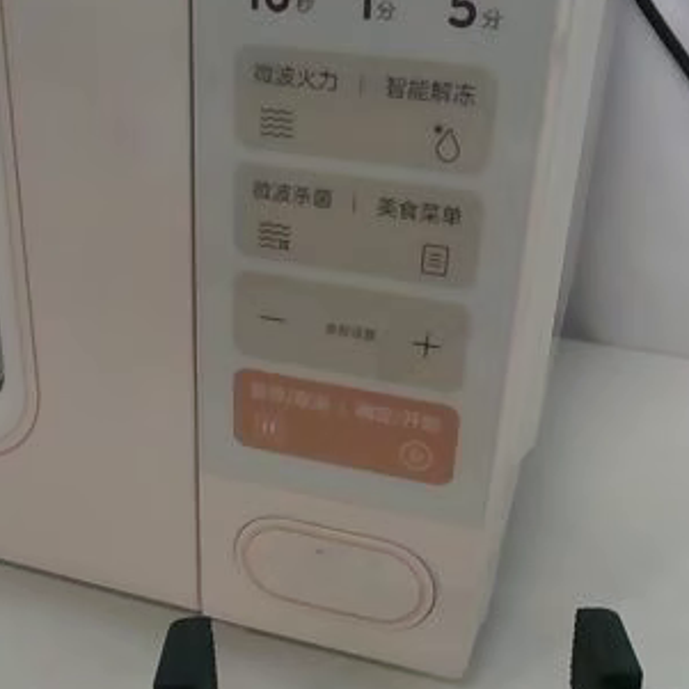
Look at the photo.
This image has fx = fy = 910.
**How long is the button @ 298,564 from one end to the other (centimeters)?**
6

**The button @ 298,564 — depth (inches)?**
10

